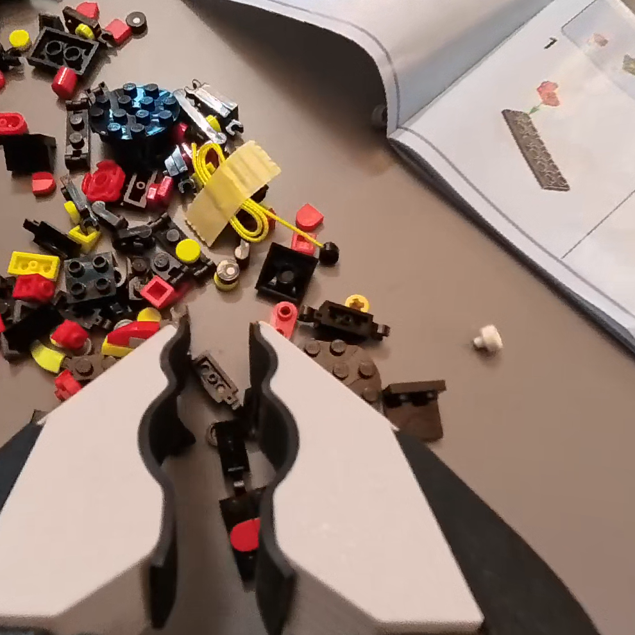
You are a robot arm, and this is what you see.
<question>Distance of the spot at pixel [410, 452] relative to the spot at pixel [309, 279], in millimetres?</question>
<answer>90 millimetres.</answer>
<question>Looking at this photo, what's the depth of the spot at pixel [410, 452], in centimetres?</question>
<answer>9.2 centimetres.</answer>
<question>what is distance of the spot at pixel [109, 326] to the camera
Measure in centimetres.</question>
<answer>15.7 centimetres.</answer>
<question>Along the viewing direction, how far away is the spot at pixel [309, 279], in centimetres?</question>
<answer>17.2 centimetres.</answer>
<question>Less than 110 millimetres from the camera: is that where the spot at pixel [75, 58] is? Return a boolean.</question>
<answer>False</answer>
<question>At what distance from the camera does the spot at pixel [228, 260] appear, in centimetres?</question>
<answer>16.8 centimetres.</answer>
